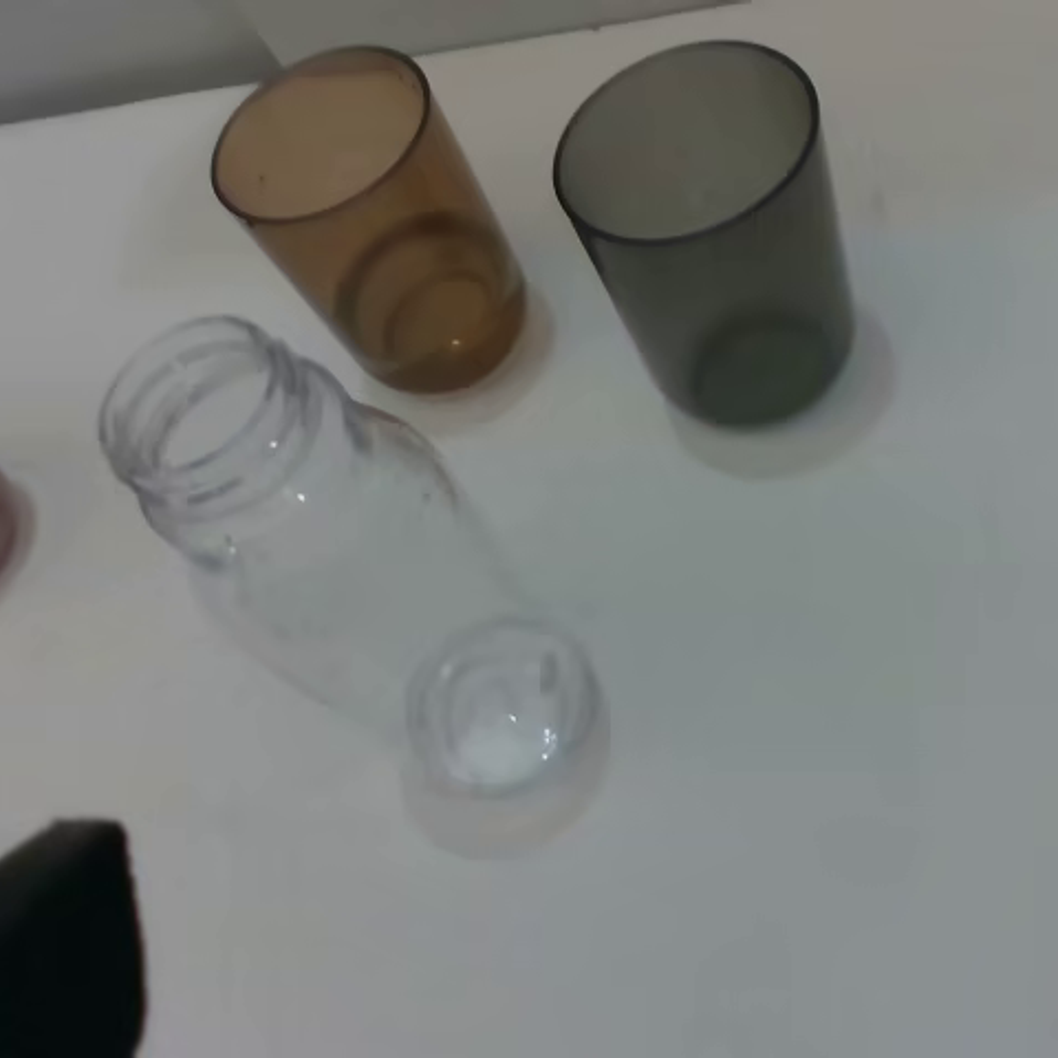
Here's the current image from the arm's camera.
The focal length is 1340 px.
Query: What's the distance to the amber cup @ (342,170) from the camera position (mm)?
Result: about 432 mm
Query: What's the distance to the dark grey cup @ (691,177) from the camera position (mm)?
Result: about 395 mm
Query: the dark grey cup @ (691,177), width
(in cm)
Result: about 6.7 cm
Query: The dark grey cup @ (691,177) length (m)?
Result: about 0.109 m
